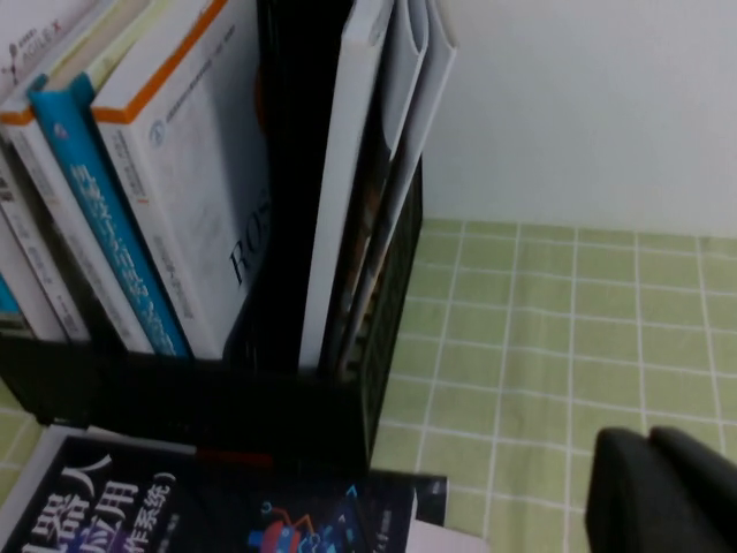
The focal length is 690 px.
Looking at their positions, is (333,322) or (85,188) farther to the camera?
(333,322)

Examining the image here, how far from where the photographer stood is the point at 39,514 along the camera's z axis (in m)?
0.439

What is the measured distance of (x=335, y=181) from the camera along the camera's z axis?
337mm

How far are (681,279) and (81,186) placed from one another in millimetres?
453

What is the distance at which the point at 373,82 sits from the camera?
300 millimetres

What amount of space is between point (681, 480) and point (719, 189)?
0.536 m

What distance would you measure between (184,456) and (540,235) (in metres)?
0.347

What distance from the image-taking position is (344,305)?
404 mm

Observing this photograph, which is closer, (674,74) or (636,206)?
(674,74)

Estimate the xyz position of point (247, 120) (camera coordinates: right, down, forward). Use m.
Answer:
(-0.068, -0.100, 0.424)

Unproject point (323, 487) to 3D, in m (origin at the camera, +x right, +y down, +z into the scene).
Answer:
(-0.023, 0.127, 0.435)

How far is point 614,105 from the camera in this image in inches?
20.68

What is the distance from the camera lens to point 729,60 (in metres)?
0.483

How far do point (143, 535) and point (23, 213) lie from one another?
0.201m

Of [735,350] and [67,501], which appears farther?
[735,350]

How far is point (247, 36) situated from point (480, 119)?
219 millimetres

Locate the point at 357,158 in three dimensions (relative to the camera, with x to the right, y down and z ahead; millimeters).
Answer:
(-1, -61, 335)

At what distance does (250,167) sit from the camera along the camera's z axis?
43.6 centimetres

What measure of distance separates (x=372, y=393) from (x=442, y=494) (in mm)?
78

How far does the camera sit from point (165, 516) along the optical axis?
0.429 m

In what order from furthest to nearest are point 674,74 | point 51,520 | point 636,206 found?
point 636,206, point 674,74, point 51,520

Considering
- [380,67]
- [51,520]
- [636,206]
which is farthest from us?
[636,206]

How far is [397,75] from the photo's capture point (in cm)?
31.2
